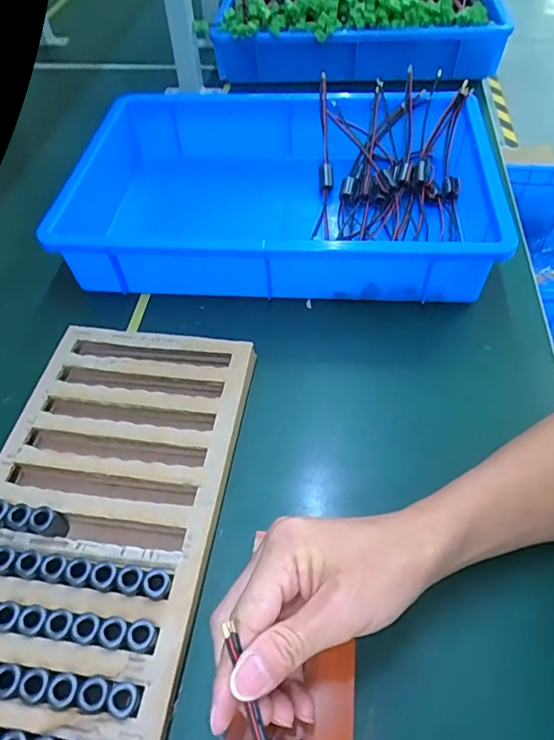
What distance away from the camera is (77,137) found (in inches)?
28.27

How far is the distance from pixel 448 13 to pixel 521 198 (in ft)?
1.768

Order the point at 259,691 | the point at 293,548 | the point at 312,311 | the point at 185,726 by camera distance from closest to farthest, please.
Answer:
the point at 259,691, the point at 293,548, the point at 185,726, the point at 312,311

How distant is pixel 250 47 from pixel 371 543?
65.3 cm

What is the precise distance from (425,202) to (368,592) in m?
0.427

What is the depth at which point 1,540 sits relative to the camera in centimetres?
35.3

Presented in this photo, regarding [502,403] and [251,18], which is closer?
[502,403]

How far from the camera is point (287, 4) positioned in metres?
0.647

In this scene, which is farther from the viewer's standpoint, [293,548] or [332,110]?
[332,110]

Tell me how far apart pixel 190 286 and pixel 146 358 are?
0.095 metres

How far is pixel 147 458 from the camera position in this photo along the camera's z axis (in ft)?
1.331

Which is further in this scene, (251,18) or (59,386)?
(251,18)

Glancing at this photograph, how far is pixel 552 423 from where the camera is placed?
0.345 metres

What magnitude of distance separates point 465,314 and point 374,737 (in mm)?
350

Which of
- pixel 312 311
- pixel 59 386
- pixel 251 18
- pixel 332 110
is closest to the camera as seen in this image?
pixel 59 386

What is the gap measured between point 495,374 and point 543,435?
5.02 inches

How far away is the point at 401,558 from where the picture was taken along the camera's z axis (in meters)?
0.273

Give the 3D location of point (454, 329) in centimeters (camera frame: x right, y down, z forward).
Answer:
(16.7, -3.8, 48.0)

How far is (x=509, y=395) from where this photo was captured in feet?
1.458

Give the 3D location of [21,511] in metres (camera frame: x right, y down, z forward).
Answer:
(-0.178, 0.098, 0.356)

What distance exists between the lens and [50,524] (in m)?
0.358

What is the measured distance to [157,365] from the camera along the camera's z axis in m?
0.437

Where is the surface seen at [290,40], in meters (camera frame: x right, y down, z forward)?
(0.017, -0.417, 0.648)
